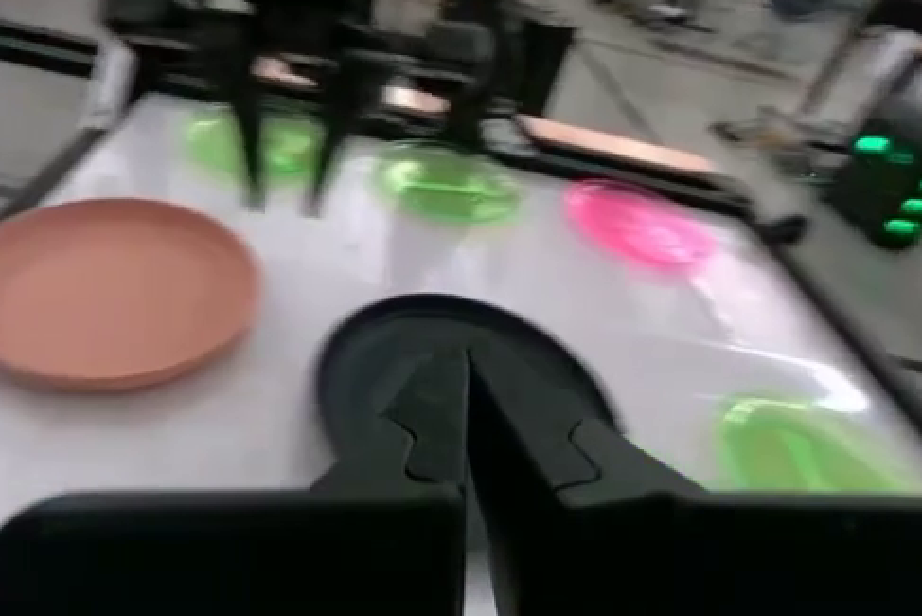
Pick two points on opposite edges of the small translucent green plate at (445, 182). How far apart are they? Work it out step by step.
Actual size ≈ 15.2 cm
Opposite edges: (380, 165), (518, 205)
Size in pixels = sqrt((518 - 380)^2 + (205 - 165)^2) = 144 px
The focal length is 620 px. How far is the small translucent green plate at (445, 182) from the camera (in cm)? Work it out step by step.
Depth = focal length * actual size / size in pixels = 620 * 15.2 / 144 = 65.4 cm
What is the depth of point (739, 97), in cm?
446.3
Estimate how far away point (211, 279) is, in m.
0.450
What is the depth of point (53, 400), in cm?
34.8
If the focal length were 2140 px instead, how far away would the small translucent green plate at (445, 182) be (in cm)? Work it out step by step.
Depth = focal length * actual size / size in pixels = 2140 * 15.2 / 144 = 225.9 cm
